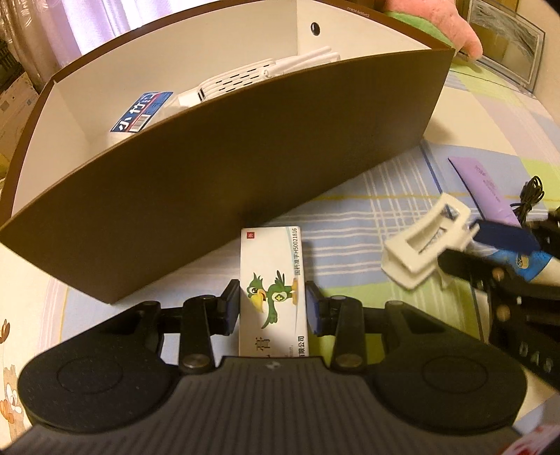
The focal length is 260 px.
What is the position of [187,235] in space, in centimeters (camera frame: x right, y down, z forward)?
(-5.4, 0.8, 16.0)

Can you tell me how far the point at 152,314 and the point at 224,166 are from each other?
3.13 inches

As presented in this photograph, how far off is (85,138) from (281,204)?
28.2 cm

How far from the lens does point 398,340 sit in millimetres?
67

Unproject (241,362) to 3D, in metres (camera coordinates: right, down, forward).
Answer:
(-0.008, 0.036, 0.060)

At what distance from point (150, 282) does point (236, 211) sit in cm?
8.8

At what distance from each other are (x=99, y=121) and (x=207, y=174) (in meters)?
0.27

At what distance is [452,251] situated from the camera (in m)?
0.13

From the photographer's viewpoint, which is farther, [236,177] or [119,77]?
[119,77]

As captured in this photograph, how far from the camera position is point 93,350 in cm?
5.5

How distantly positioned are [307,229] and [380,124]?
99 mm

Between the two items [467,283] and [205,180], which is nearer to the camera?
[205,180]

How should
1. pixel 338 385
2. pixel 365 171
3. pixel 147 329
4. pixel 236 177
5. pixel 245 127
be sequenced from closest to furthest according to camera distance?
pixel 338 385 < pixel 147 329 < pixel 245 127 < pixel 236 177 < pixel 365 171

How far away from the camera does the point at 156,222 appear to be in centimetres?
13.4

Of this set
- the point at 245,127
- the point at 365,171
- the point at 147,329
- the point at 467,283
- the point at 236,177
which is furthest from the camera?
the point at 365,171

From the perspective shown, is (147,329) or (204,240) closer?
(147,329)

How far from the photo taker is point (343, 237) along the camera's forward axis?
193 mm

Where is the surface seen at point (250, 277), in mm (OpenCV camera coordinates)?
(-13, 32, 148)

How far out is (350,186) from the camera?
0.716ft

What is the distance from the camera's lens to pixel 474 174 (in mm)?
197

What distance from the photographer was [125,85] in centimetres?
25.5

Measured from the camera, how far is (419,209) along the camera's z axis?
0.20 meters

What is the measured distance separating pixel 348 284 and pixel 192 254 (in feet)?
0.37
